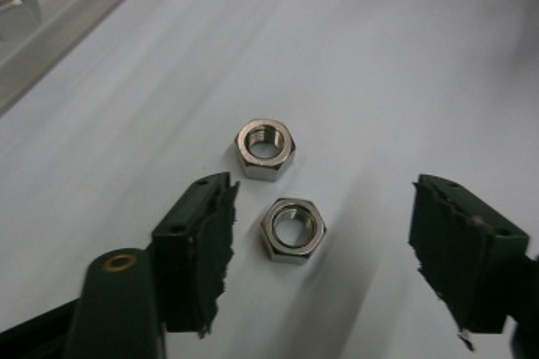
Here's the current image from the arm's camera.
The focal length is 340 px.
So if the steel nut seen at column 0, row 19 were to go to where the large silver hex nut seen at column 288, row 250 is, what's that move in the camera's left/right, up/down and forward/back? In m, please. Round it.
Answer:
right: 0.09, down: 0.08 and forward: 0.00
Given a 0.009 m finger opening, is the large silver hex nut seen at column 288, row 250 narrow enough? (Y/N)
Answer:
N.
